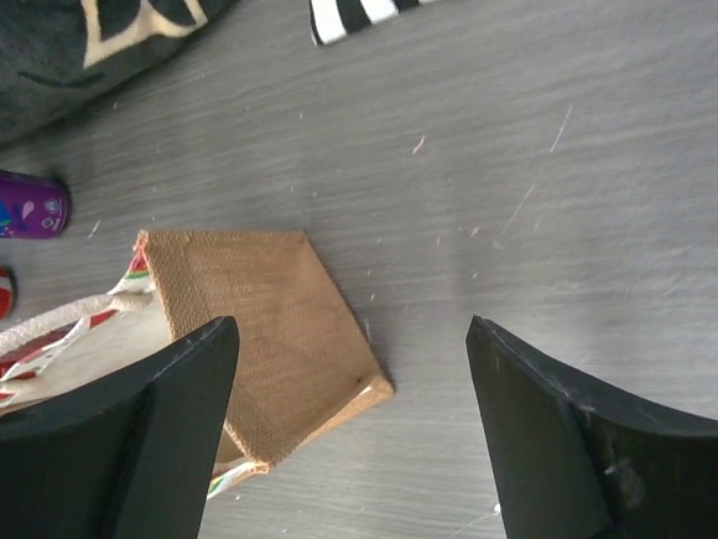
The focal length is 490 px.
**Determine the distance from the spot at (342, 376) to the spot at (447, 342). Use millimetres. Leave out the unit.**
78

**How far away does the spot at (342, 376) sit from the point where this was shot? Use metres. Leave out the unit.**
0.300

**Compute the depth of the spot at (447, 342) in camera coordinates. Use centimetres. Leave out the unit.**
33.0

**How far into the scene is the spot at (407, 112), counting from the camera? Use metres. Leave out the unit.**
0.341

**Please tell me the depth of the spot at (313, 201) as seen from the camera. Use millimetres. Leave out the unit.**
374

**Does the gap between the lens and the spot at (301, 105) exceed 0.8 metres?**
No

